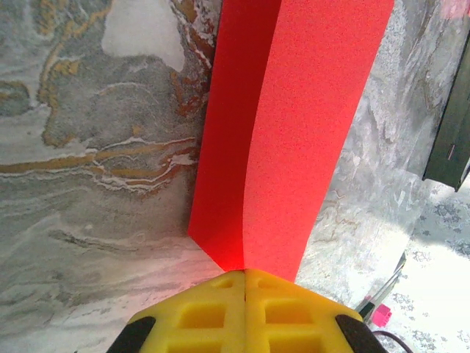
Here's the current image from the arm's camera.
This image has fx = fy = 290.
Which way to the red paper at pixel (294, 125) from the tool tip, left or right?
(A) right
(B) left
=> A
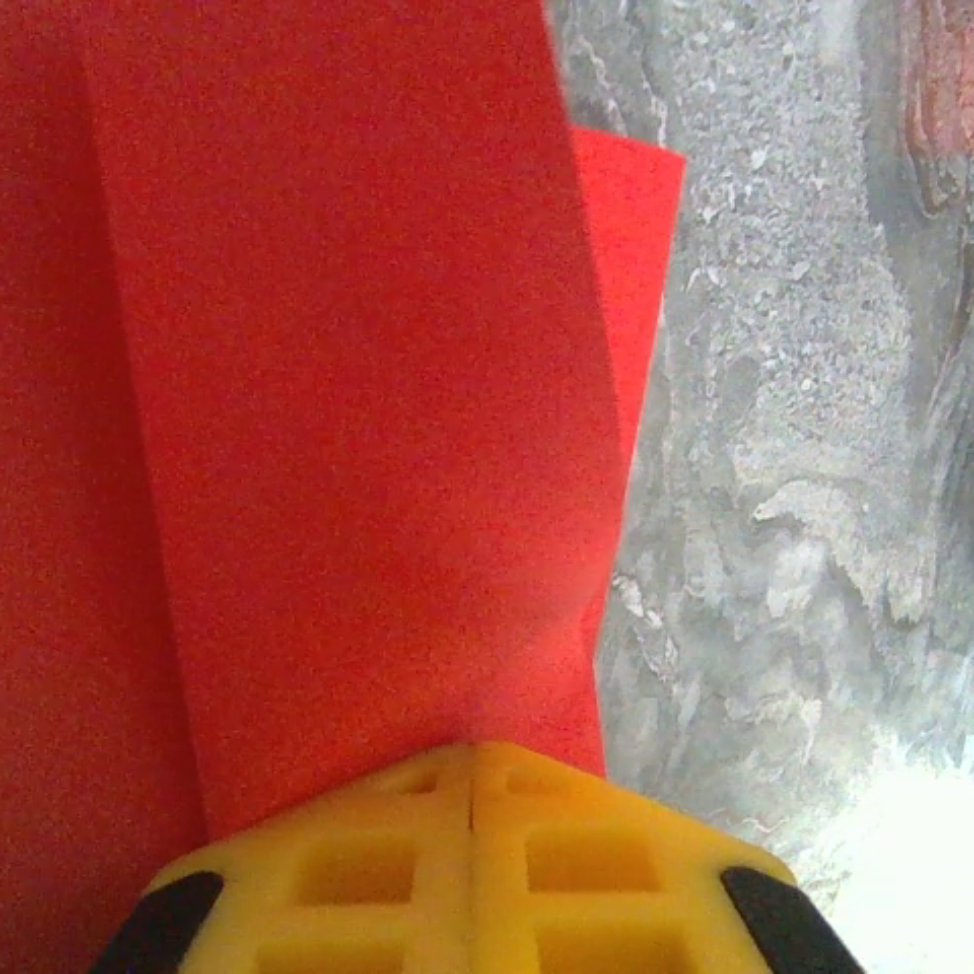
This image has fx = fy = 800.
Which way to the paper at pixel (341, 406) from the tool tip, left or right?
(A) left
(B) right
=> A
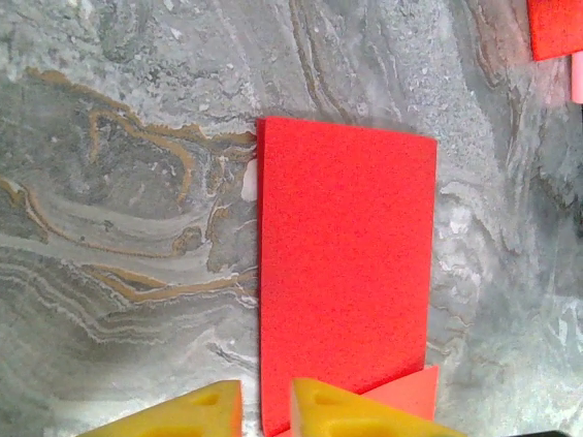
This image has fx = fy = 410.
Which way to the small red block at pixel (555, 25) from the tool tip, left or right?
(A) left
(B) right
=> B
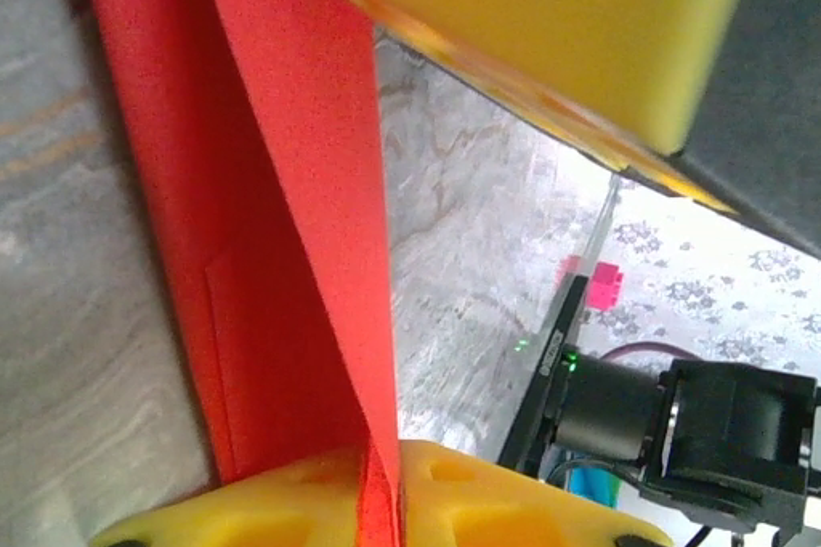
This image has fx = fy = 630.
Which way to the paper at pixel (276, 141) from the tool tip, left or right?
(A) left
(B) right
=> A
